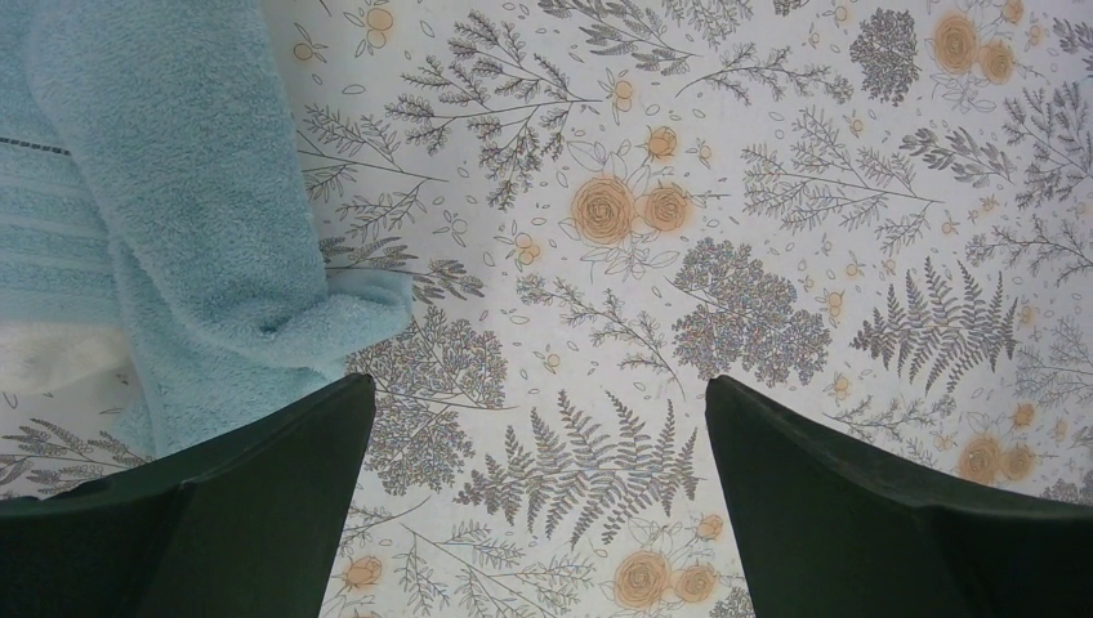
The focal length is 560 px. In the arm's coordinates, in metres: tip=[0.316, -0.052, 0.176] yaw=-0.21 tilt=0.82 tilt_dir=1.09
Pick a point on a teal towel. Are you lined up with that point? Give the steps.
Teal towel: pixel (154, 80)
Spot straight below the gripper: (462, 324)
Offset right in the image: about -0.119 m
Offset up in the image: about 0.099 m
Image right, in the arm's axes = (cos(yaw), sin(yaw)) = (cos(-0.21), sin(-0.21)) = (0.978, -0.208)
Image up, in the arm's axes = (-sin(yaw), cos(yaw)) = (0.208, 0.978)
Move = offset right * image right + offset up * image up = -0.119 * (0.978, -0.208) + 0.099 * (0.208, 0.978) = (-0.096, 0.122) m
Goal = tip + move = (0.316, -0.052) + (-0.096, 0.122) = (0.220, 0.070) m
Distance to move = sqrt((-0.096)^2 + 0.122^2) = 0.155 m
Lined up (within 0.02 m)? 0.155 >= 0.02, so no
